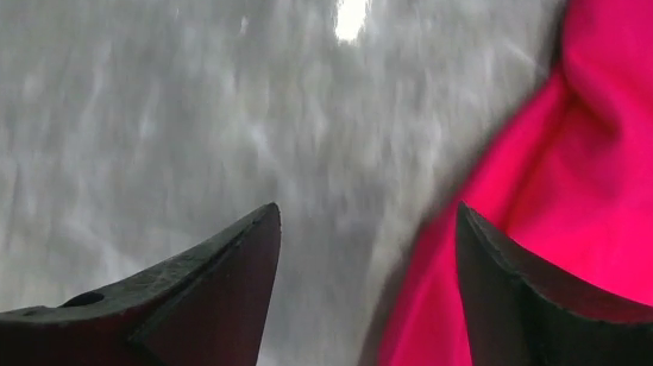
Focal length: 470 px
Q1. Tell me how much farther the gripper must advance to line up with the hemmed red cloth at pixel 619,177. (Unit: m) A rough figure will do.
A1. 0.04 m forward.

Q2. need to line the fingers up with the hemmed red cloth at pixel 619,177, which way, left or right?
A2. Right, I think.

